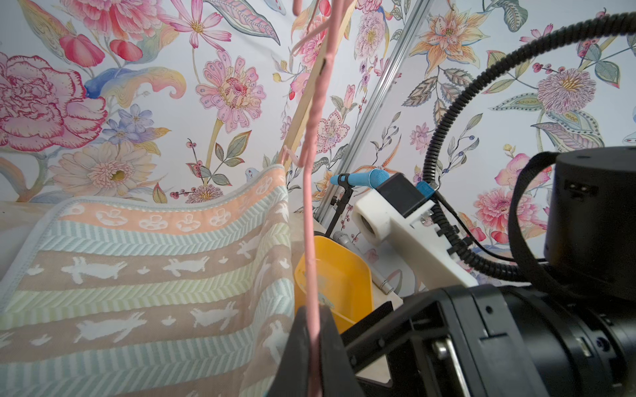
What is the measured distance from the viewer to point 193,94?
1.450 ft

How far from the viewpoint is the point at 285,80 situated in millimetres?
560

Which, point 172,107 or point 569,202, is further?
point 172,107

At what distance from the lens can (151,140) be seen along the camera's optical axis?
432 millimetres

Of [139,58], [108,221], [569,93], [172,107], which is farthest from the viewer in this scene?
[569,93]

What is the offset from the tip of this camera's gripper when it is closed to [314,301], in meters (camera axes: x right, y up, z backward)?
(0.000, 0.011, 0.008)

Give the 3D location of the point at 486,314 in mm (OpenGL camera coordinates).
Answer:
(74, -49, -96)

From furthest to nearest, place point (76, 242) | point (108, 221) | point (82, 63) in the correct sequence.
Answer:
1. point (82, 63)
2. point (108, 221)
3. point (76, 242)

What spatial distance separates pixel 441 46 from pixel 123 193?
0.930 meters

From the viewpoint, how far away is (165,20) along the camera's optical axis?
367 mm

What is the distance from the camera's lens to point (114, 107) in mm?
376

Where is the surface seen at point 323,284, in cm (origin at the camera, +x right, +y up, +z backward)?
(1.9, -20.0, -52.4)

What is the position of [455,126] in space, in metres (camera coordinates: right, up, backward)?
(0.416, 0.188, -0.660)

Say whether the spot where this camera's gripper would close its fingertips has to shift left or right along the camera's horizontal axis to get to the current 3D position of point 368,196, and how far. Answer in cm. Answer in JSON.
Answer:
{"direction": "right", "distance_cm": 3.8}

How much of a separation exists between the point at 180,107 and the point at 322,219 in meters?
0.607

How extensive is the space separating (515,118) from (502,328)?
2.275 feet

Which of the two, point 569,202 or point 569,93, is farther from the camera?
point 569,93

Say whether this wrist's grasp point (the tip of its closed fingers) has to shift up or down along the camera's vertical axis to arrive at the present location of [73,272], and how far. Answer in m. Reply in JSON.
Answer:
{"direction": "down", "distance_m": 0.020}

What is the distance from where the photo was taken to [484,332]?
0.303 feet

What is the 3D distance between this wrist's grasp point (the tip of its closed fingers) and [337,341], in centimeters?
2.3

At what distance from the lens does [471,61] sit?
64.8 centimetres

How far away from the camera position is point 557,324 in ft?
0.366

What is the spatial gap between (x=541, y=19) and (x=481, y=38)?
120 millimetres

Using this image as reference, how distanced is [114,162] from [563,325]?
588 mm

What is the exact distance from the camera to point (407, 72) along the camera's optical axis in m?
0.766

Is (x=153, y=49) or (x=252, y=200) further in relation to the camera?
(x=153, y=49)

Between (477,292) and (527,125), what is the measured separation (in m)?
0.681
